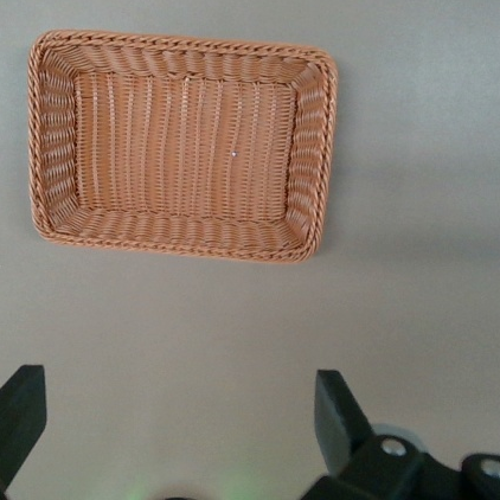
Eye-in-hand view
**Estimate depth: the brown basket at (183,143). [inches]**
The brown basket at (183,143) has a depth from the camera of 22.8 inches.

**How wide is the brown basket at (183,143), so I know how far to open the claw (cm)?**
Side to side, the width of the brown basket at (183,143) is about 24.5 centimeters.

